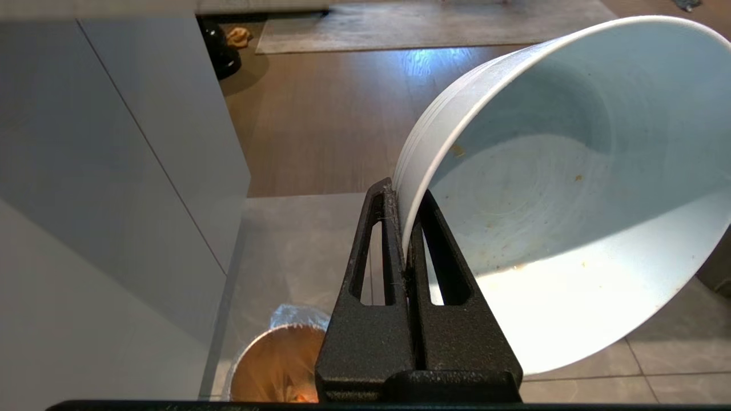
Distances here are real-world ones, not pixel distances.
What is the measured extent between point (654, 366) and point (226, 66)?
190.2cm

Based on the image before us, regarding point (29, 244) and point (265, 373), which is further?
point (265, 373)

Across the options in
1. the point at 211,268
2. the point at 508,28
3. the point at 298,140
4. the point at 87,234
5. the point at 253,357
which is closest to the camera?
the point at 87,234

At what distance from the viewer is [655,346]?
34.01 inches

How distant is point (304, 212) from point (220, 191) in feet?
1.148

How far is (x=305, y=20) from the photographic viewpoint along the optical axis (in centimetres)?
215.9

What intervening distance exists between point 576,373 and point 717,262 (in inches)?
19.07

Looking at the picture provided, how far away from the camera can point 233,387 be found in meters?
0.568

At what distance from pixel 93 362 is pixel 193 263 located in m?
0.279

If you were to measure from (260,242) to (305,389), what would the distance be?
0.471 metres

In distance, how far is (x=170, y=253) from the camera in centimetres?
63.6

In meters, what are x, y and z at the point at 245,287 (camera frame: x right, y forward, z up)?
(-0.328, 0.991, -0.204)

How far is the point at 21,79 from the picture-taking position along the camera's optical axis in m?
0.364

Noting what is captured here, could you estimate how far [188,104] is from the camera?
703 millimetres

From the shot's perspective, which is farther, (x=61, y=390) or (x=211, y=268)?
(x=211, y=268)

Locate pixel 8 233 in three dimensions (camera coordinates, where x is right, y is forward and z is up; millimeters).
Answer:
(-345, 349, -20)

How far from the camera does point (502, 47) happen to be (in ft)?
6.175

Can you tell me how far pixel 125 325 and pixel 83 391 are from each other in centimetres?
9.5

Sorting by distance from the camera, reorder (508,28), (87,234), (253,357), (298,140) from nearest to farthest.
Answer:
(87,234), (253,357), (298,140), (508,28)

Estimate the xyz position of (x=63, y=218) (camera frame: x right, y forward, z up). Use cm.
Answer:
(-34.6, 41.3, -0.7)

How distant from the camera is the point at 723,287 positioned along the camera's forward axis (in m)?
0.935

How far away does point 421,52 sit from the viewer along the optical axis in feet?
6.079

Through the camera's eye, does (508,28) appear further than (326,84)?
Yes
